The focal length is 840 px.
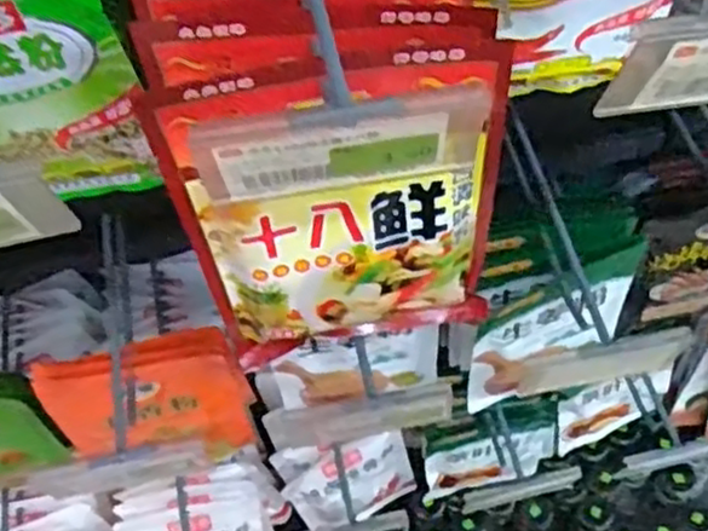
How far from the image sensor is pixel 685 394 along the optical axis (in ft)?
2.799

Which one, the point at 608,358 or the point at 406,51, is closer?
the point at 406,51

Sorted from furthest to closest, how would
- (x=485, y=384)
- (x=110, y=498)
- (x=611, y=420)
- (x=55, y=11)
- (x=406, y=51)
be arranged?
(x=611, y=420), (x=110, y=498), (x=485, y=384), (x=55, y=11), (x=406, y=51)

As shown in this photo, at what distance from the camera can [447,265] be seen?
0.433 meters

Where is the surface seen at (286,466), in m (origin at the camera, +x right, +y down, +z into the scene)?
(-0.064, 0.190, 0.793)

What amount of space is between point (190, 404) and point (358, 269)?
0.230 m

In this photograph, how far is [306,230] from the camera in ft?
1.308

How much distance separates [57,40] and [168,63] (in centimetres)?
7.5

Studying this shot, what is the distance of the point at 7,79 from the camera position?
41.2 cm

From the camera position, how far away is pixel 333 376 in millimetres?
628

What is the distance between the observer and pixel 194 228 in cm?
39.0

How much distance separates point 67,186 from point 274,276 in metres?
0.154

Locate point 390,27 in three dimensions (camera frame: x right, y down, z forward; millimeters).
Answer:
(15, -99, 344)

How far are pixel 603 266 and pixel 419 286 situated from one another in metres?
0.188

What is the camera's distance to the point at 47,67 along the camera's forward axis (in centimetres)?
40.8

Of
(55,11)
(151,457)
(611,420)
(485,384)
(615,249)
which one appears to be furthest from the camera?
(611,420)

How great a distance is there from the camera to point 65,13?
38.7 cm

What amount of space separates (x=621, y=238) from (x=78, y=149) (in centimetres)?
35.0

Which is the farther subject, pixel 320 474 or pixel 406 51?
pixel 320 474

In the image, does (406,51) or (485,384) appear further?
(485,384)

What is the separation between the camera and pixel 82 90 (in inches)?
16.56

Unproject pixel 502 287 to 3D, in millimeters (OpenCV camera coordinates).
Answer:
(106, 16, 595)

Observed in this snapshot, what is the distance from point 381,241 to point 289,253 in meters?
0.046
